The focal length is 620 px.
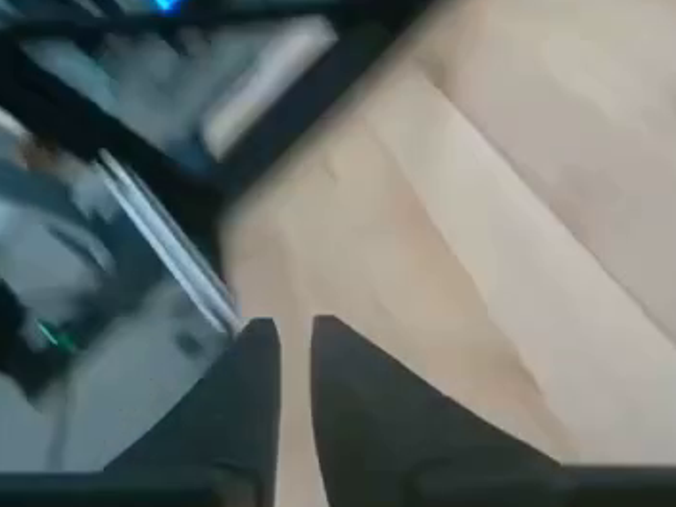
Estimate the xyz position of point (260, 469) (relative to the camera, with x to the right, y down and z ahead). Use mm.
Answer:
(-8, 21, 60)

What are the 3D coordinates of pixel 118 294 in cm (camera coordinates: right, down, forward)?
(-20.4, 3.8, 55.5)

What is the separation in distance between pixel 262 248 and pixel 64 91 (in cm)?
18.3

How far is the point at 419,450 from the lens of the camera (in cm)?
6.5

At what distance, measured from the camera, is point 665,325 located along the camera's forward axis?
23.8 centimetres

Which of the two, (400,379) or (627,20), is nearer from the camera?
(400,379)

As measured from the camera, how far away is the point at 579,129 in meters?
0.310

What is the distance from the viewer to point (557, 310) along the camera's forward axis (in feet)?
0.881

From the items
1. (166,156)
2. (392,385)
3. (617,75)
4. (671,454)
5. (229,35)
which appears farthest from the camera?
(166,156)

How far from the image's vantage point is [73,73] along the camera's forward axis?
1.377ft

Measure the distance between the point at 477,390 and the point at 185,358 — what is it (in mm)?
249

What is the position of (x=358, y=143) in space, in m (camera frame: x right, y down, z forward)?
(0.012, -0.077, 0.438)

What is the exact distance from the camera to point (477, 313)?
295 mm

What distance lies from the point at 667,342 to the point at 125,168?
36.9 centimetres

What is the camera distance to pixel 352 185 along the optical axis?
0.415 metres

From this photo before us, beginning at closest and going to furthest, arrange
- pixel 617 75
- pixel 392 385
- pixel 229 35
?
1. pixel 392 385
2. pixel 617 75
3. pixel 229 35

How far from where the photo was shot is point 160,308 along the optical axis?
1.713 feet

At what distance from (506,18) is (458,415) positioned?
369 millimetres

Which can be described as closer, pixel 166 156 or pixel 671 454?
pixel 671 454

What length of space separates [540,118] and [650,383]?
15.1 centimetres

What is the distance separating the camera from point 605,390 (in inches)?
9.45

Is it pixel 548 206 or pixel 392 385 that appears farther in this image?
pixel 548 206

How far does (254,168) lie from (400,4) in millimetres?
163
